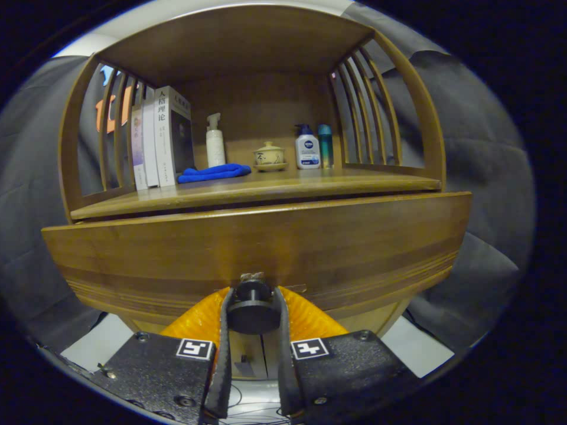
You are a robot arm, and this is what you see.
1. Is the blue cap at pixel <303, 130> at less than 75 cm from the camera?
Yes.
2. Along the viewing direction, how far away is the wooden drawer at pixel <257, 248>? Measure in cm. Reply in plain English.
The camera sees the wooden drawer at pixel <257, 248> at a depth of 14.3 cm.
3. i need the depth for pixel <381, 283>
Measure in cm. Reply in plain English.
Along the camera's viewing axis, pixel <381, 283> is 17.5 cm out.
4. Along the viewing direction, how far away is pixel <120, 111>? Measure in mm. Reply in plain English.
The camera sees pixel <120, 111> at a depth of 221 mm.
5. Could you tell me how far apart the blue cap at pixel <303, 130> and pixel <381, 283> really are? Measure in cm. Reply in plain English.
The blue cap at pixel <303, 130> and pixel <381, 283> are 44.4 cm apart.
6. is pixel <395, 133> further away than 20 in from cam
No.
